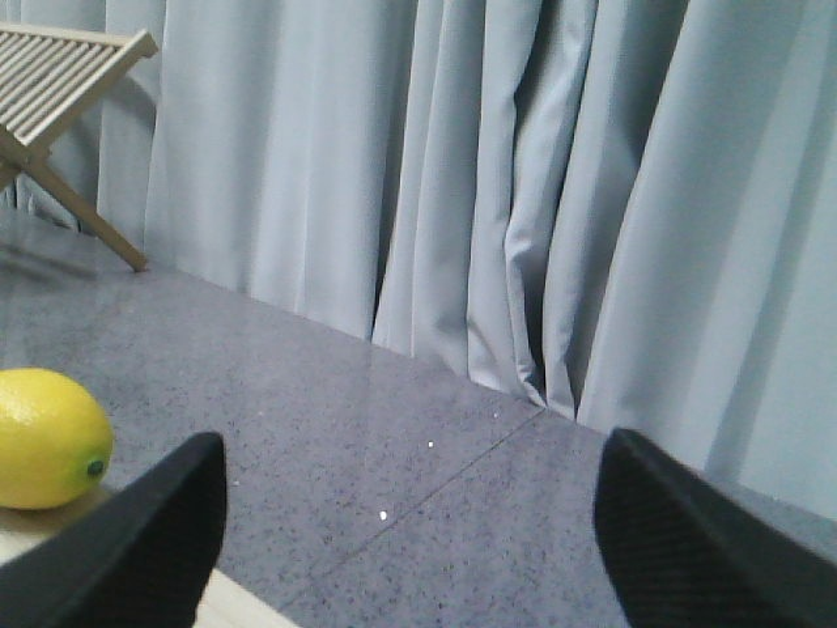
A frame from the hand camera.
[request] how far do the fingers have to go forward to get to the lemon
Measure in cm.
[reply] 15.6 cm
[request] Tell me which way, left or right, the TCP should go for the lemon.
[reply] left
